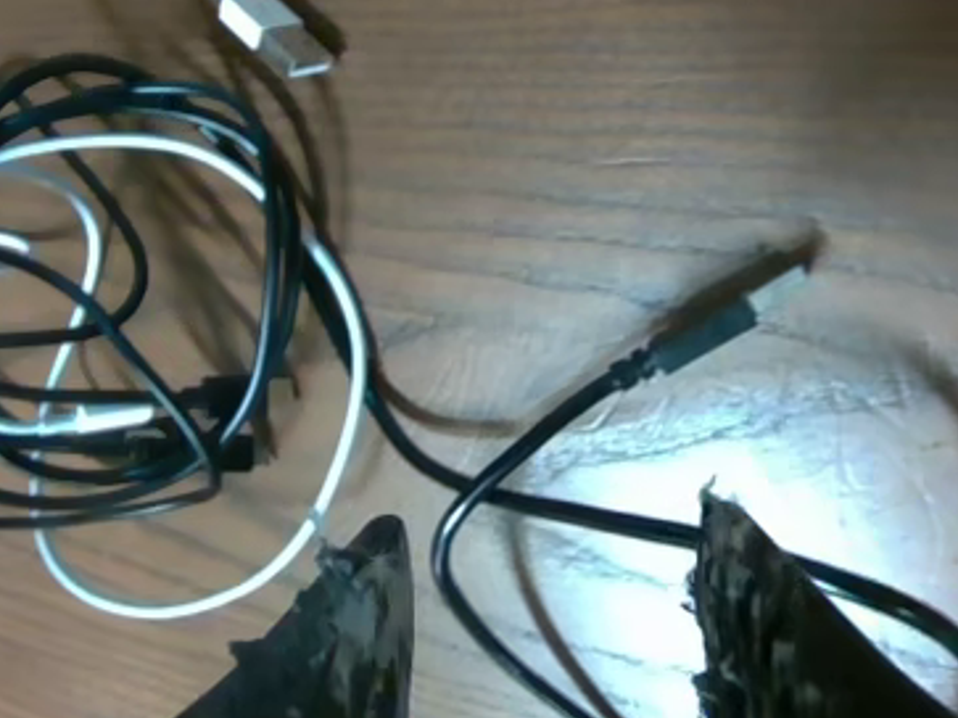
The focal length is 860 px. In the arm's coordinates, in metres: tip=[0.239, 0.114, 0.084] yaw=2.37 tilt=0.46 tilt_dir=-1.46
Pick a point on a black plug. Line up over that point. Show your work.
Black plug: pixel (713, 331)
Spot straight below the gripper: (696, 401)
Gap right in the image ≈ 0.004 m
Gap up in the image ≈ 0.016 m
Image right, in the arm's axes = (cos(yaw), sin(yaw)) = (cos(2.37), sin(2.37)) = (-0.717, 0.697)
Image up, in the arm's axes = (-sin(yaw), cos(yaw)) = (-0.697, -0.717)
Move = gap right × image right + gap up × image up = 0.004 × (-0.717, 0.697) + 0.016 × (-0.697, -0.717) = (-0.014, -0.009) m
New position = tip + move = (0.239, 0.114) + (-0.014, -0.009) = (0.225, 0.105) m
Length of the move = √((-0.014)² + (-0.009)²) = 0.017 m
Lined up before the move (within 0.02 m)? 0.017 < 0.02, so yes
